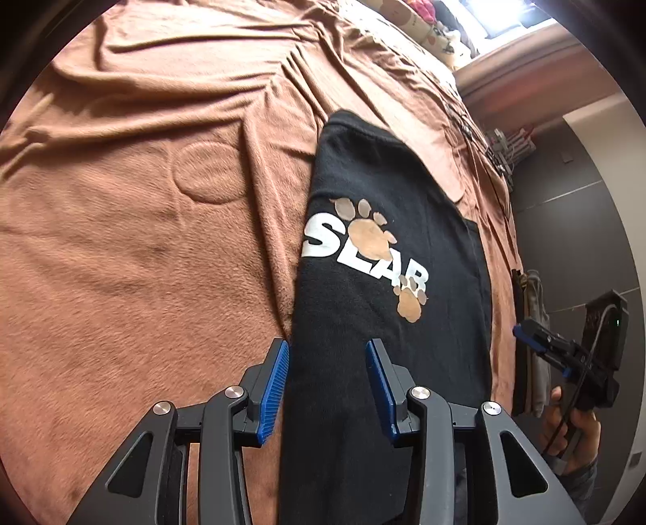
[request] Which object lies further away from the lens, the point at x=395, y=267 or the point at x=333, y=465?
[reply] The point at x=395, y=267 is deeper.
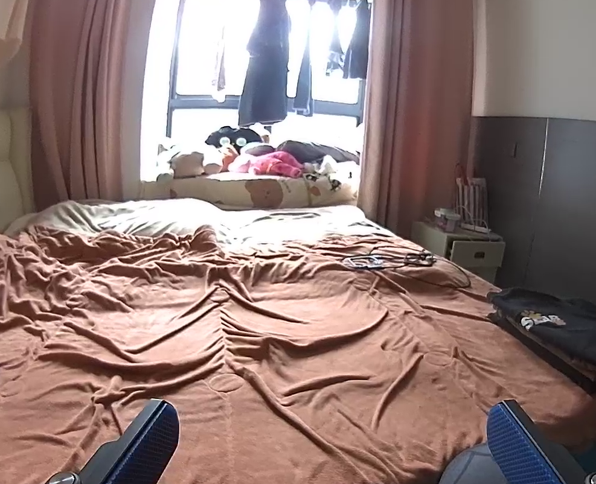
[request] Which object lies further away from the lens, the point at x=177, y=133 or the point at x=178, y=381?
[reply] The point at x=177, y=133 is deeper.
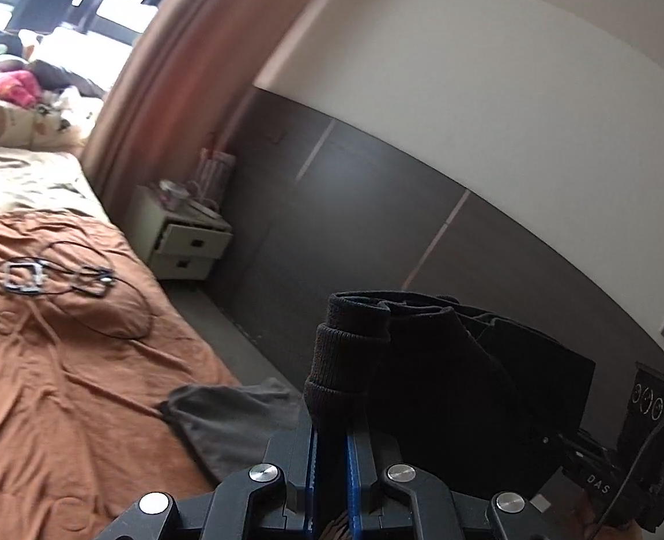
[request] Which object lies further away from the lens, the point at x=561, y=159 or the point at x=276, y=214?
[reply] The point at x=276, y=214 is deeper.
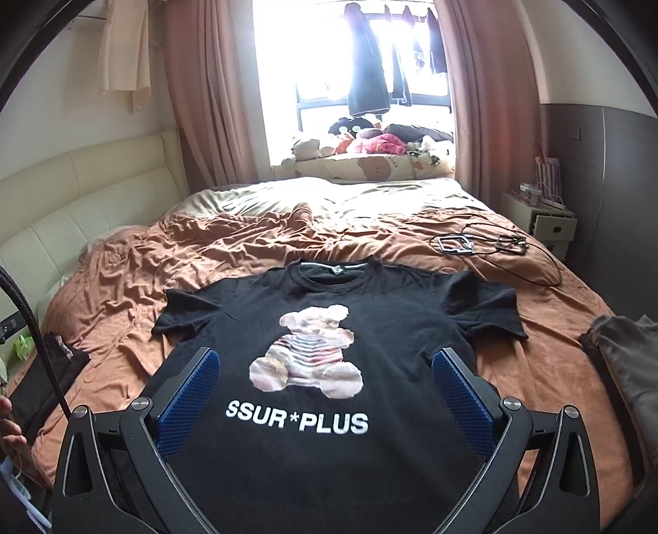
[request] Which object lies further away from the lens, the point at x=510, y=320 or the point at x=499, y=147?
[reply] The point at x=499, y=147 is deeper.
